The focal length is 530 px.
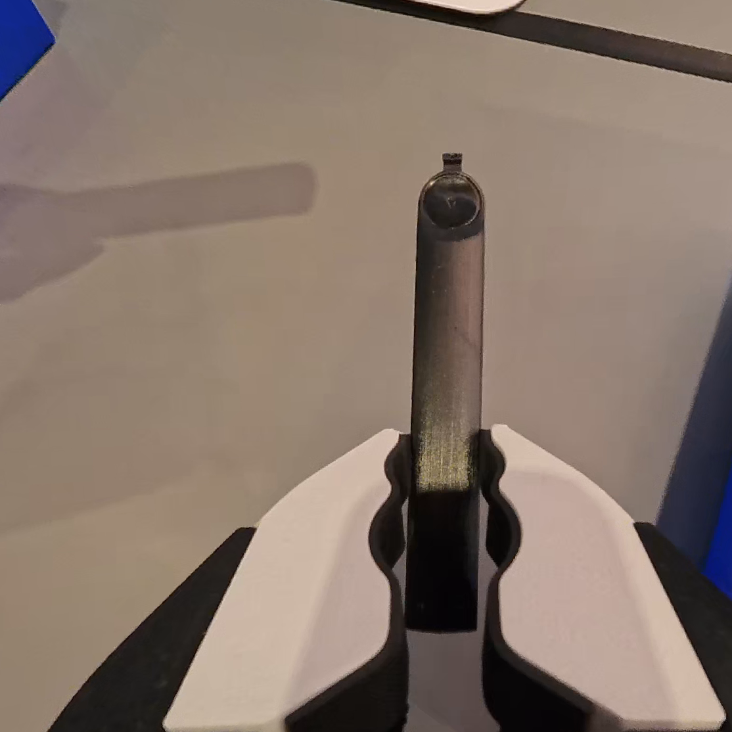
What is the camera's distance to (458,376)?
0.473 feet

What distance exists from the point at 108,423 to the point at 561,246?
24.7cm

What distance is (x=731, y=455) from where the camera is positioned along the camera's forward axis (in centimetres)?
20.6

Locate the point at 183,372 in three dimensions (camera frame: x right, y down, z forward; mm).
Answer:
(-90, 7, 292)

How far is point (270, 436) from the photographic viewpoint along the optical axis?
26.2cm

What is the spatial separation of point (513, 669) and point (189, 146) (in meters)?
0.374

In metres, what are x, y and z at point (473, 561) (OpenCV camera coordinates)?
(0.028, 0.051, 0.128)

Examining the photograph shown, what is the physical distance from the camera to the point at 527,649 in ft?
0.209

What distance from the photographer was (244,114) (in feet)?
1.241

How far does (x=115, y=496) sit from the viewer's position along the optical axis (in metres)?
0.265

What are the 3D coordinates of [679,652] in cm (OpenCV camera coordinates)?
(4.2, 3.8, 6.0)

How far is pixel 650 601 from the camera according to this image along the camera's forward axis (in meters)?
0.068

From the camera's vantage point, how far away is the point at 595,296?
10.23 inches

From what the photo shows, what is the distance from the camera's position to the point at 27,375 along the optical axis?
0.313 meters
